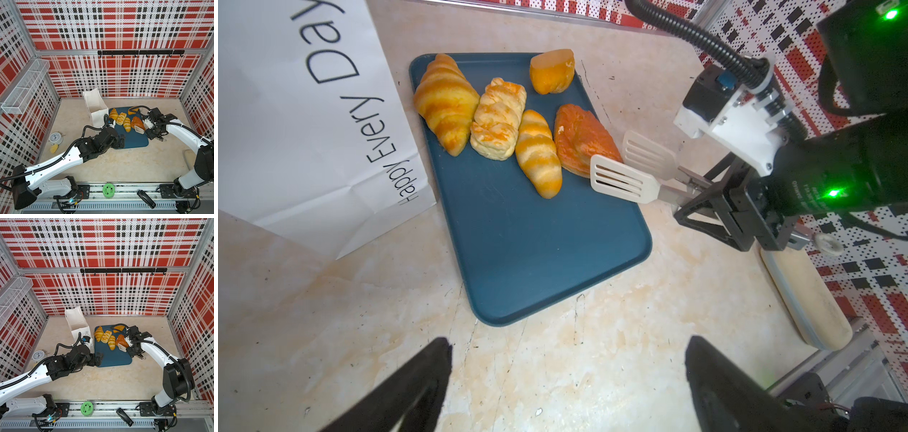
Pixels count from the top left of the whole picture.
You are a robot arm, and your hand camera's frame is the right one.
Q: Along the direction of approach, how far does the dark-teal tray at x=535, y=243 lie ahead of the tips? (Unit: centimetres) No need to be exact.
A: 21 centimetres
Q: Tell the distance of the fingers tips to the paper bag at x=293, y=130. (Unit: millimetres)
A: 187 millimetres
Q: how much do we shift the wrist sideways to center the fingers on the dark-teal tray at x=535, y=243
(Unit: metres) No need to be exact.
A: left: 0.04 metres
